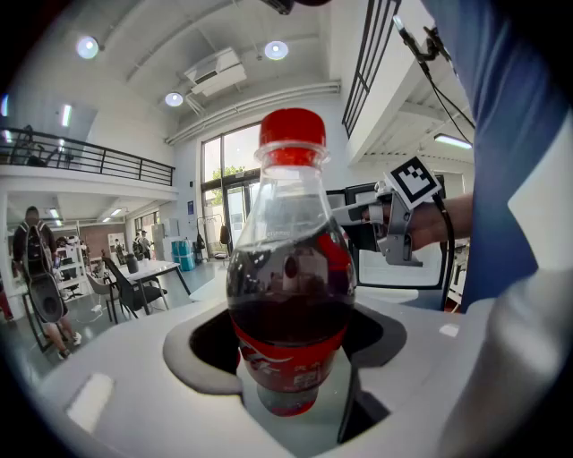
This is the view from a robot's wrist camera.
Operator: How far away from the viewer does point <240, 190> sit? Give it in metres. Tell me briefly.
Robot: Somewhere near 4.02 metres.
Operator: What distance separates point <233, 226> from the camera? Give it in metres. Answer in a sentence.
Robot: It's 4.18 metres away.
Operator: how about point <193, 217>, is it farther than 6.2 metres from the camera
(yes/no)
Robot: no
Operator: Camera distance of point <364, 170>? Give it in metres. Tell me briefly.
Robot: 3.13 metres or so.
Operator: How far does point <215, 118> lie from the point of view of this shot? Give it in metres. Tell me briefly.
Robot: Around 3.25 metres.
